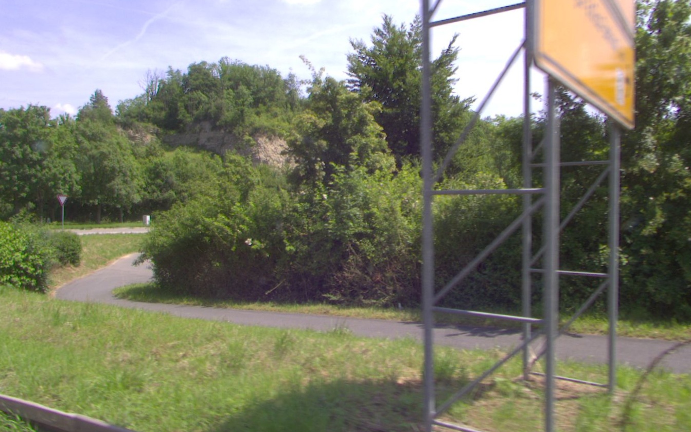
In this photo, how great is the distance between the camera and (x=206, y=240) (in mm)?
17970

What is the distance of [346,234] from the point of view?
1403 cm

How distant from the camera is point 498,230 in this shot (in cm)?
1154

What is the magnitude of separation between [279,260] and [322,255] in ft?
5.80

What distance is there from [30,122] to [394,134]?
47.7m

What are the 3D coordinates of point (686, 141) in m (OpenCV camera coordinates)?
(7.18, -1.51, 10.51)

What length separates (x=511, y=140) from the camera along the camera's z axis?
36.1ft

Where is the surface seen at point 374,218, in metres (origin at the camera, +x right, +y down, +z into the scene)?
(0.82, 0.07, 14.09)

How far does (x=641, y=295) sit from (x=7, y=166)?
199ft

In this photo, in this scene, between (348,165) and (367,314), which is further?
(348,165)

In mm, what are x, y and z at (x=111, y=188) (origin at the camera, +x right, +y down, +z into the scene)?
(-27989, -3120, 61043)

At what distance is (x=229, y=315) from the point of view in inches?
529

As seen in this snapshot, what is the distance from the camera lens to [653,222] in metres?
9.01

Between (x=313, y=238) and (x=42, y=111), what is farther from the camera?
(x=42, y=111)

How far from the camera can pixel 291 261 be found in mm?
15385

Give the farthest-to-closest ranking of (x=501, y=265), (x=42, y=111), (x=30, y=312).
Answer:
(x=42, y=111)
(x=501, y=265)
(x=30, y=312)

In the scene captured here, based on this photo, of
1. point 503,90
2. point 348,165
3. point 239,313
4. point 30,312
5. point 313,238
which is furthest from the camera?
point 348,165

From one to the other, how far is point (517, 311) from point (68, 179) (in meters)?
57.5

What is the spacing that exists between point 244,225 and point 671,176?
479 inches

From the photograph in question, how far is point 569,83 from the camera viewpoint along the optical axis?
267 cm

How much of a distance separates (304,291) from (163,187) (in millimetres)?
70916

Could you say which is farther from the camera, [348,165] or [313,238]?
[348,165]

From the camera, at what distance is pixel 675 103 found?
919cm
